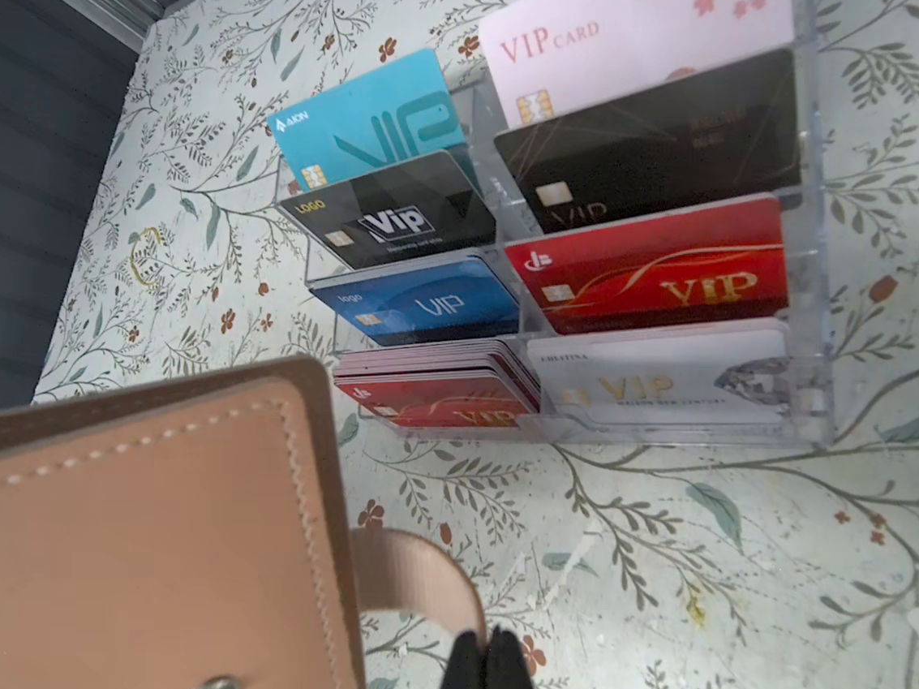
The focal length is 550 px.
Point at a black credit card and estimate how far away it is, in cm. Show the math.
Pixel: (688, 142)
Opposite edges: (522, 193), (796, 114)
Apparent span = √((796 - 522)² + (193 - 114)²) = 285 px
True span ≈ 8.4 cm
Depth = focal length × true span / apparent span = 550 × 8.4 / 285 = 16.2 cm
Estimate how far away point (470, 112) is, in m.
0.189
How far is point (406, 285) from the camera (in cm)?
22.0
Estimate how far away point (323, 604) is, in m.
0.103
